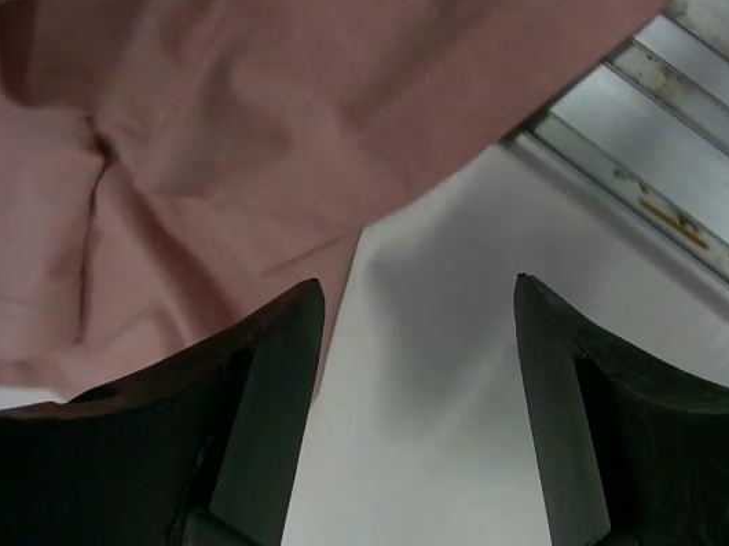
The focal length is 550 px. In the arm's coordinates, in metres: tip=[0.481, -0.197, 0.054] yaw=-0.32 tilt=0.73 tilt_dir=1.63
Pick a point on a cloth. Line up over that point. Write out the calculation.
Cloth: at (244, 70)
Going straight down, the gripper lands at: (445, 265)
Gap right in the picture ≈ -0.066 m
Gap up in the picture ≈ 0.062 m
Picture right, in the arm's axes = (cos(yaw), sin(yaw)) = (cos(-0.32), sin(-0.32)) = (0.949, -0.315)
Picture up, in the arm's axes = (-sin(yaw), cos(yaw)) = (0.315, 0.949)
Move = gap right · picture right + gap up · picture up = -0.066 · (0.949, -0.315) + 0.062 · (0.315, 0.949) = (-0.043, 0.080) m
Goal = tip + move = (0.481, -0.197) + (-0.043, 0.080) = (0.438, -0.117) m
Distance to move = √((-0.043)² + 0.080²) = 0.091 m
Already lined up (within 0.02 m)? 0.091 ≥ 0.02, so no
